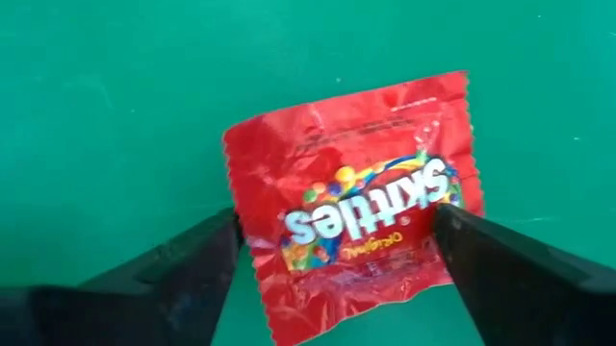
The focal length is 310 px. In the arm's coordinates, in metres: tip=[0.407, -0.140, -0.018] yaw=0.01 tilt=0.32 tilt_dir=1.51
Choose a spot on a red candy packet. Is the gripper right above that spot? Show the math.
Red candy packet: pixel (347, 163)
Where the gripper would land: (337, 223)
Gap right in the picture: about 0.002 m
Gap up in the picture: about 0.021 m
Picture right, in the arm's axes = (cos(yaw), sin(yaw)) = (cos(0.01), sin(0.01)) = (1.000, 0.010)
Picture up, in the arm's axes = (-sin(yaw), cos(yaw)) = (-0.010, 1.000)
Move = gap right * picture right + gap up * picture up = 0.002 * (1.000, 0.010) + 0.021 * (-0.010, 1.000) = (0.002, 0.021) m
New position = tip + move = (0.407, -0.140) + (0.002, 0.021) = (0.409, -0.119) m
Distance to move = sqrt(0.002^2 + 0.021^2) = 0.021 m
Lined up (within 0.02 m)? 0.021 >= 0.02, so no
